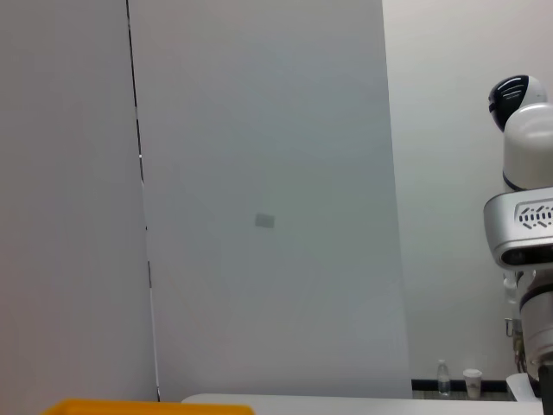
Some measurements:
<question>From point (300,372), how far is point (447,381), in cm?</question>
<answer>227.2 centimetres</answer>
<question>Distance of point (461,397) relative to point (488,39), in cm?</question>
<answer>180.7 centimetres</answer>
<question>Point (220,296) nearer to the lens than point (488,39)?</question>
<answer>yes</answer>
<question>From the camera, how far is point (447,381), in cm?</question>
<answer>280.9 centimetres</answer>
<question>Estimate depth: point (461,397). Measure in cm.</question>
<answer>278.2 centimetres</answer>
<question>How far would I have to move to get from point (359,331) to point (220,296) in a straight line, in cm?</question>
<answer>22.4 centimetres</answer>
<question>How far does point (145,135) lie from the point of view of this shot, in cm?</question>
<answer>86.2 centimetres</answer>
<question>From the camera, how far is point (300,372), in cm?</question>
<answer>82.3 centimetres</answer>
